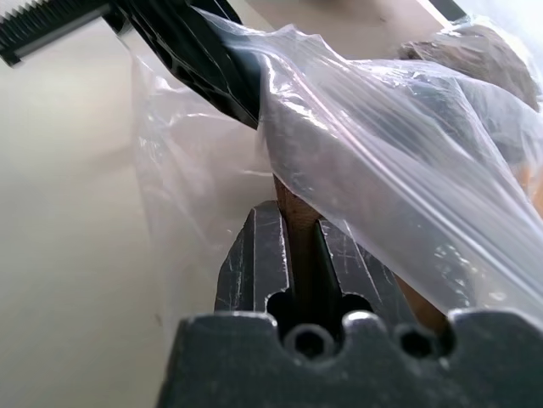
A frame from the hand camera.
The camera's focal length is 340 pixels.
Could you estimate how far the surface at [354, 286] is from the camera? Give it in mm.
64 mm
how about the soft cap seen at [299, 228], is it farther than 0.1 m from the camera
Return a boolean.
false
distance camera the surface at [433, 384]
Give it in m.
0.050 m
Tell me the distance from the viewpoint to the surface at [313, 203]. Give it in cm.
8.4 cm
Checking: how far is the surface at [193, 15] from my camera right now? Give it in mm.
105 mm
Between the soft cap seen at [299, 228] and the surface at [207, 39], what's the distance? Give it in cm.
6.7 cm
